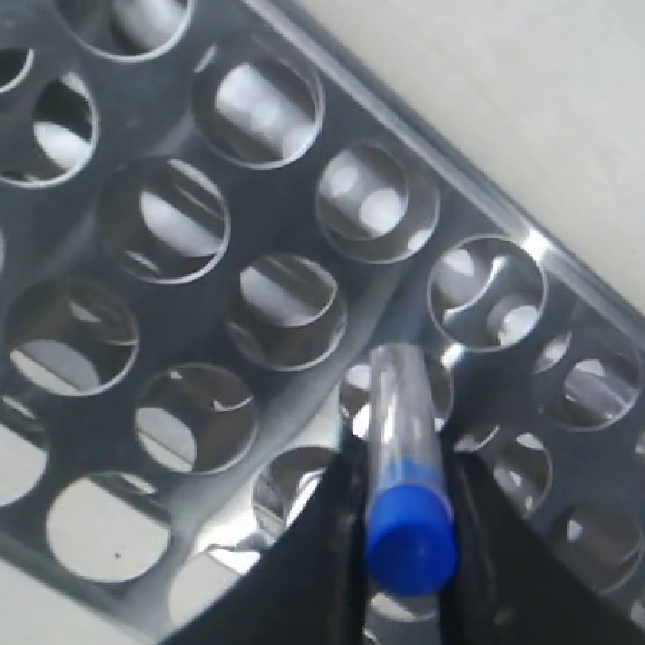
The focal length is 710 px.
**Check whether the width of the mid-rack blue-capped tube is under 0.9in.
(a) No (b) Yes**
b

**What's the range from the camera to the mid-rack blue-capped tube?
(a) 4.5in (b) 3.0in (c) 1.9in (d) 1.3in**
a

